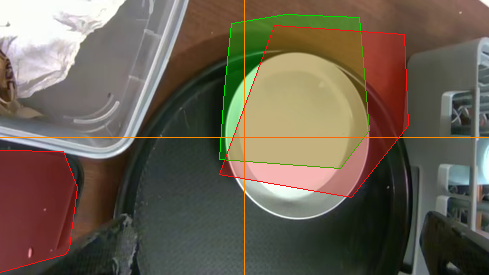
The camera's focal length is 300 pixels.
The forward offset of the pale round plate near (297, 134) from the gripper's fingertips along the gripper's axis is 0.241 metres.
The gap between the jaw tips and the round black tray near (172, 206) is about 0.221 metres.
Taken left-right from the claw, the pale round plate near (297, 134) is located 0.019 metres right.
